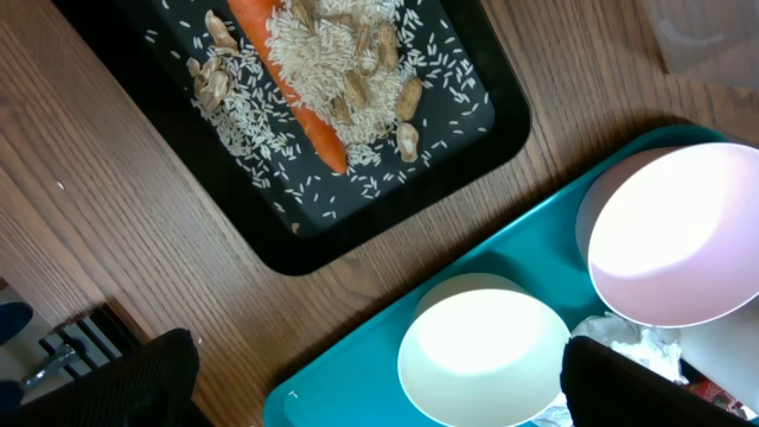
Query: Test item: indicate whether the white bowl @ (x=480, y=355) is located left or right of the gripper.
Result: right
Query: Lateral shift needed to align the end effector with the black tray @ (x=112, y=23)?
Result: left by 16.1 centimeters
Query: Identify whether the end effector should move up or down in the wrist image to point at the white bowl @ (x=480, y=355).
Result: down
Query: Within 2 centimeters, is the end effector aimed at the carrot @ (x=320, y=134)?
Result: no
Query: How much further along its pointing direction must the tool tip go to reach the level of the black tray @ (x=112, y=23)?
Result: 18.5 centimeters
